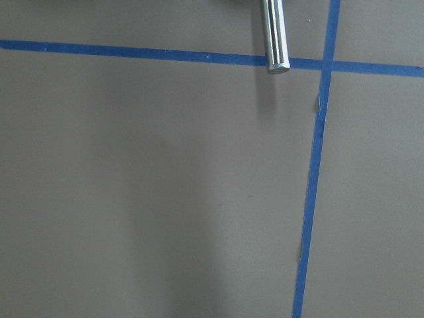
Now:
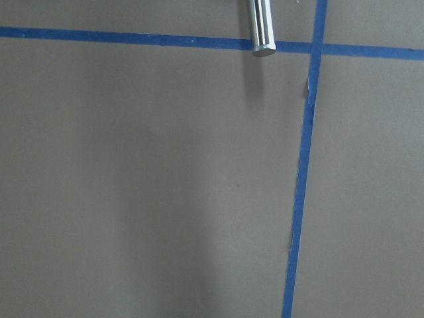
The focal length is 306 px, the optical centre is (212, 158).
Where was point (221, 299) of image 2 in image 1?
[232, 307]
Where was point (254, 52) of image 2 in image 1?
[268, 70]
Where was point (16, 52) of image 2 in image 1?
[38, 65]
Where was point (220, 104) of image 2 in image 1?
[233, 117]
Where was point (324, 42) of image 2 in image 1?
[334, 59]
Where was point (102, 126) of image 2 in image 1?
[119, 137]
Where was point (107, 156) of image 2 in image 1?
[123, 166]
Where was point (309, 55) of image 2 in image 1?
[319, 71]
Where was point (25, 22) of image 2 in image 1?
[47, 37]
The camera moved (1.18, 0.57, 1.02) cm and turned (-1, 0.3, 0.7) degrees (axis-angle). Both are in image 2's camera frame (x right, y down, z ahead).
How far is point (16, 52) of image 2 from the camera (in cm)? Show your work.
Match in image 1: (38, 65)
Lens distortion: small
Without the rotation = (38, 65) rotated by (1, -0.3, -0.7) degrees = (34, 61)
Parallax in x = 34 - 16 = 18 px
Pixels from centre = 34 - 212 = -178 px
Depth = (focal length * move right - pixels from centre * move ahead) / parallax = (306 * 1.18 - (-178) * 1.02) / 18 = (361.08 - (-181.56)) / 18 = 542.64 / 18 = 30.1 cm
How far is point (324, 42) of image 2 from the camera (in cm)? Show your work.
Match in image 1: (334, 59)
Lens distortion: small
Without the rotation = (334, 59) rotated by (1, -0.3, -0.7) degrees = (332, 52)
Parallax in y = 52 - 42 = 10 px
Pixels from centre = 52 - 158 = -106 px
Depth = (focal length * move down - pixels from centre * move ahead) / parallax = (306 * 0.57 - (-106) * 1.02) / 10 = (174.42 - (-108.12)) / 10 = 282.54 / 10 = 28.3 cm
